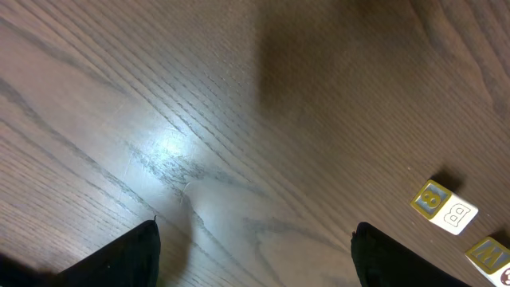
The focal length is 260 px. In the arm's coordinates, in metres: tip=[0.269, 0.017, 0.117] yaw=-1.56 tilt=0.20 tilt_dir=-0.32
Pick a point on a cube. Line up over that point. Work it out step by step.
Cube: at (449, 211)
Going straight down, the gripper lands at: (245, 144)
Error right in the image ≈ 0.165 m
Error up in the image ≈ -0.049 m
Image right, in the arm's axes = (cos(yaw), sin(yaw)) = (cos(-1.56), sin(-1.56)) = (0.011, -1.000)
Image up, in the arm's axes = (-sin(yaw), cos(yaw)) = (1.000, 0.011)
Move = error right · image right + error up · image up = 0.165 · (0.011, -1.000) + (-0.049) · (1.000, 0.011) = (-0.047, -0.166) m
Target = tip + move = (0.269, 0.017) + (-0.047, -0.166) = (0.222, -0.149) m
Length of the move = √((-0.047)² + (-0.166)²) = 0.173 m
Lined up already (within 0.02 m)? 0.173 ≥ 0.02, so no
